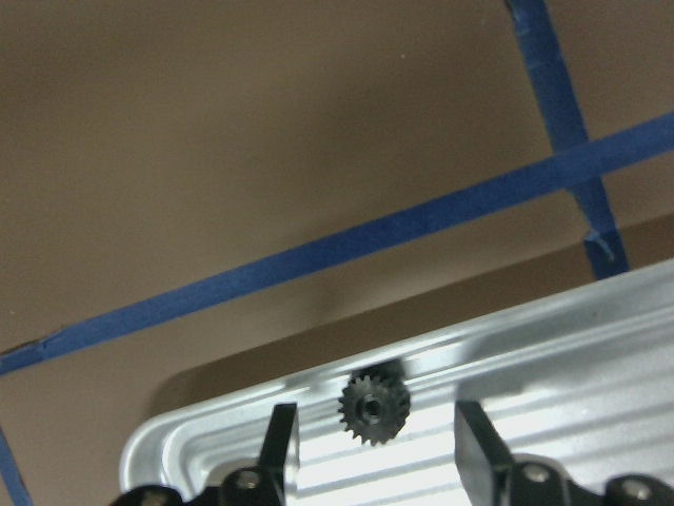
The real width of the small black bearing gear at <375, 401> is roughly 0.8 inches.
